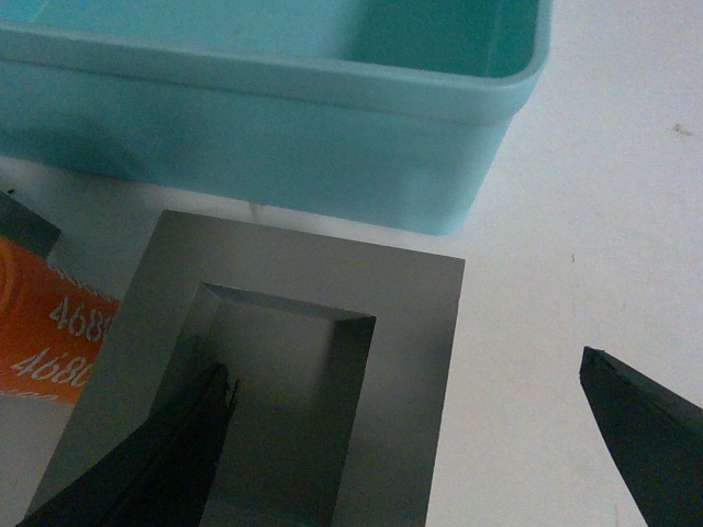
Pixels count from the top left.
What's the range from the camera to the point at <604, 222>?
~203 mm
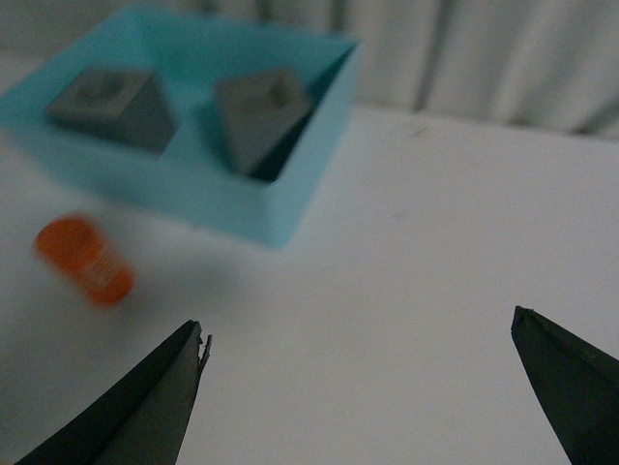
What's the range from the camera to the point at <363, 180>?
~459 mm
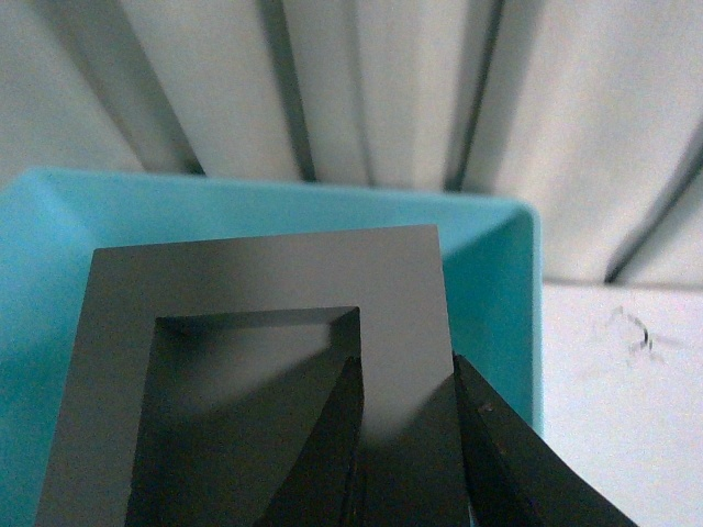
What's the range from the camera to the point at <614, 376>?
~267 mm
